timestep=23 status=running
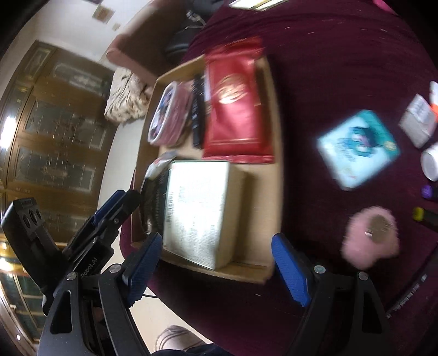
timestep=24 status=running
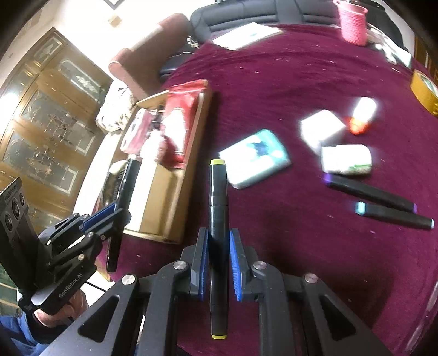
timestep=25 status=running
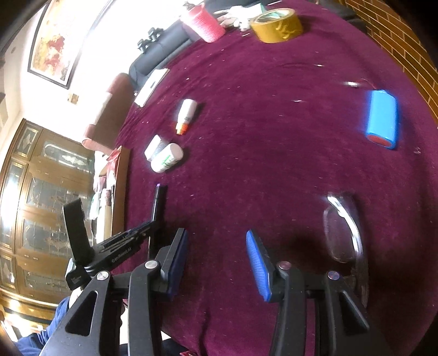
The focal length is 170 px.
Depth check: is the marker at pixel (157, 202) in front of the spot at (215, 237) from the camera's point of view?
nope
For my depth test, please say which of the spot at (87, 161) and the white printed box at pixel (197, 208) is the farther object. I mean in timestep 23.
the spot at (87, 161)
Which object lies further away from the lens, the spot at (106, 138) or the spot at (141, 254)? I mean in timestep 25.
the spot at (106, 138)
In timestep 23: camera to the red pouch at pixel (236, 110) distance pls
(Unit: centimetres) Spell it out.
sixteen centimetres
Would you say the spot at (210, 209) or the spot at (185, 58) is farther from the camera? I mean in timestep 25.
the spot at (185, 58)
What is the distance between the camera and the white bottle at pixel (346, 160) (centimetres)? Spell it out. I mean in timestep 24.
fourteen centimetres
